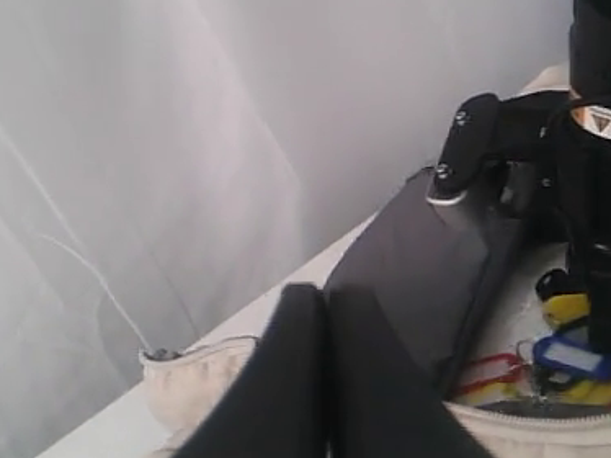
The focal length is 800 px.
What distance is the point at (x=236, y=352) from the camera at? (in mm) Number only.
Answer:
411
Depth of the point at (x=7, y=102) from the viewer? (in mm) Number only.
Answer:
672
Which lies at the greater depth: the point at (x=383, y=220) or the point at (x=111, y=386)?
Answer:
point at (x=111, y=386)
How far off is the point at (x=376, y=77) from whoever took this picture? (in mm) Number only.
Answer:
840
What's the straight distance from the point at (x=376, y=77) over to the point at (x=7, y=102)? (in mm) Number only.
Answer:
370
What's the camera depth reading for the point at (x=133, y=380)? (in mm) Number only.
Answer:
809
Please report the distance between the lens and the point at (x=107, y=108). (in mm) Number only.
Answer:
714
